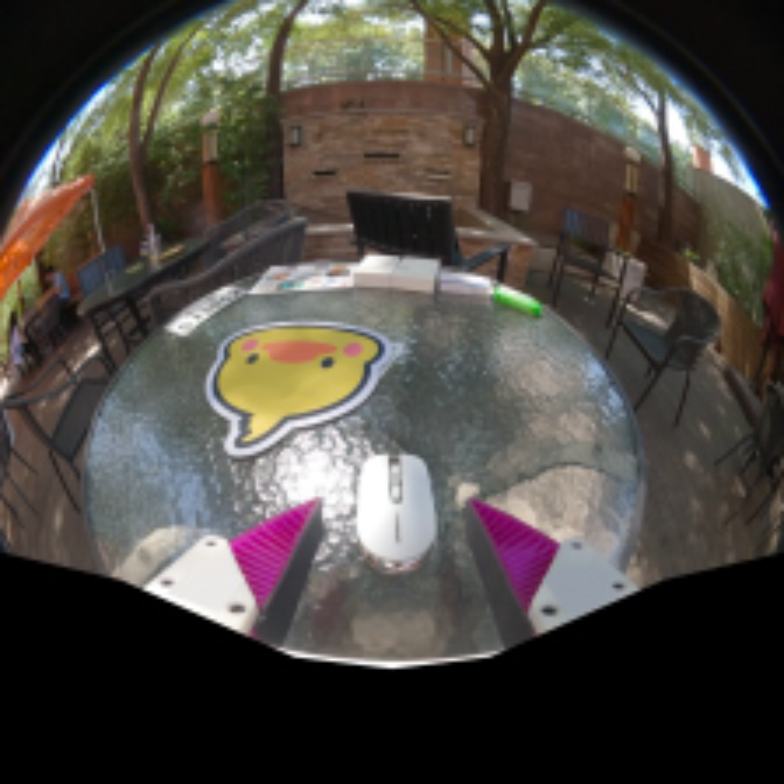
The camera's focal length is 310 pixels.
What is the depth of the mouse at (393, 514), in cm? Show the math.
Physical size ≈ 5.3 cm
Edge pixels: (358, 514), (432, 514)
Size in the image = 432 - 358 = 74 px
Distance from the camera = focal length * physical size / size in the image = 310 * 5.3 / 74 = 22.2 cm
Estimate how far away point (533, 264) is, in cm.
298.1
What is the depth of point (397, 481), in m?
0.227
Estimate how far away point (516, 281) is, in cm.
245.8
